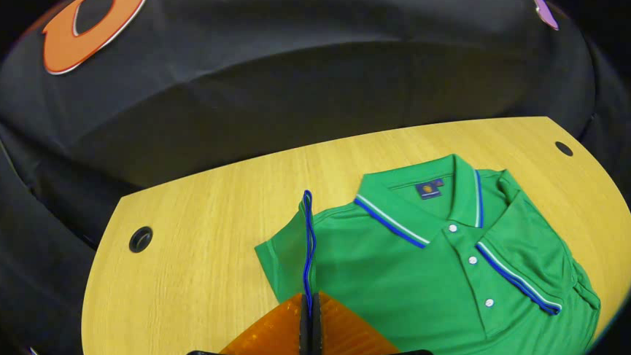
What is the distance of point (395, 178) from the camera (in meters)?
0.28

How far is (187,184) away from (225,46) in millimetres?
257

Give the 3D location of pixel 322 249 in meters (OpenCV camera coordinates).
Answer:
(0.007, 0.081, 0.221)

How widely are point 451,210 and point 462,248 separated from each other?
5.4 centimetres

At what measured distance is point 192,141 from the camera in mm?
327

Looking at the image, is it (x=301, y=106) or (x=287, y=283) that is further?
(x=301, y=106)

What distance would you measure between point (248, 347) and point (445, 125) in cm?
44.5

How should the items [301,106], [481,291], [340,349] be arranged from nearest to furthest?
[340,349] → [481,291] → [301,106]

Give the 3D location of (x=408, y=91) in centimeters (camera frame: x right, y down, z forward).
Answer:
(14.4, -15.7, 32.4)

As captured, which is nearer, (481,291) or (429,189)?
(481,291)

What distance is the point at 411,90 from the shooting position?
323mm

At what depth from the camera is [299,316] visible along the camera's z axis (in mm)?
102

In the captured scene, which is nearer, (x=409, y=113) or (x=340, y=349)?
(x=340, y=349)

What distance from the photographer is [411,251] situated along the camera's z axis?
201 mm

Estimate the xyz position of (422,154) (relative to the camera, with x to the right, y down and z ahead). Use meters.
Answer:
(0.157, -0.041, 0.316)

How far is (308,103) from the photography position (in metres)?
0.32

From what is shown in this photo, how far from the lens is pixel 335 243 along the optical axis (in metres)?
0.23

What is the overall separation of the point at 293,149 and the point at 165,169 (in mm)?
228

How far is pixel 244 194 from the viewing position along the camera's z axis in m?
0.31

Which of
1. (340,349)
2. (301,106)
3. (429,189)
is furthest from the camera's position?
(301,106)

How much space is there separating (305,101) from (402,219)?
0.22m

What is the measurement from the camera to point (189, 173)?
1.204ft

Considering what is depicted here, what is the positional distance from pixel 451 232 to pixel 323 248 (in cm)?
13.6
